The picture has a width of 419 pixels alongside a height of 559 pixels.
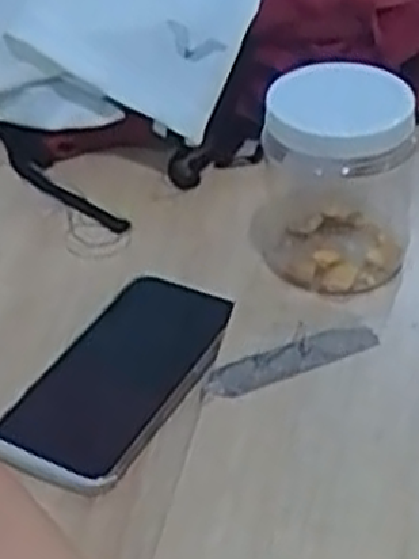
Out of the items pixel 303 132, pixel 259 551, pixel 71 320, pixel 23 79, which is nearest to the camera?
pixel 259 551

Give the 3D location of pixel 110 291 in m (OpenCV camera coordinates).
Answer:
(-0.064, 0.008, 0.684)

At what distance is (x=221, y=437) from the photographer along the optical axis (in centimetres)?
50.6

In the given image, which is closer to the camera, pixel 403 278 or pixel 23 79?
pixel 403 278

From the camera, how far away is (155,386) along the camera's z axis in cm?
60.2

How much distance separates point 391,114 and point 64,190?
26.5 centimetres

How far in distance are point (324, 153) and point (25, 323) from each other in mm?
225

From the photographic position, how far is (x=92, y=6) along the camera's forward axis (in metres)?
0.787

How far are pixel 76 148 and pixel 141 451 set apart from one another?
0.309 meters

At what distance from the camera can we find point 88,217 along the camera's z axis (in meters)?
0.740

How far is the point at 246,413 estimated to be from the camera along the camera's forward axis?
52.6 cm

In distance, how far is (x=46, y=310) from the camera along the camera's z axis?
0.682 m

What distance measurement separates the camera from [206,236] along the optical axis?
722mm

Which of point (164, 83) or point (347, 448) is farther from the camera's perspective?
point (164, 83)

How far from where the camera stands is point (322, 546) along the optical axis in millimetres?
460

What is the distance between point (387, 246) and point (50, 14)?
0.312 meters

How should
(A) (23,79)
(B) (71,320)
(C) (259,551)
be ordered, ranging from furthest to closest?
1. (A) (23,79)
2. (B) (71,320)
3. (C) (259,551)

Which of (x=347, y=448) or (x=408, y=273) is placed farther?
(x=408, y=273)

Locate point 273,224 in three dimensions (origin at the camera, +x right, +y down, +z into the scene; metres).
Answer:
(0.045, -0.038, 0.714)

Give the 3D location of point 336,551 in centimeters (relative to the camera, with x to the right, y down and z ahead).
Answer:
(5.8, 12.3, 45.8)

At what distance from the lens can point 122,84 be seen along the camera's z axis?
2.433ft

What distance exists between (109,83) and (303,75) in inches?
6.45

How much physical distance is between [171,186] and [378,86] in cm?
19.7
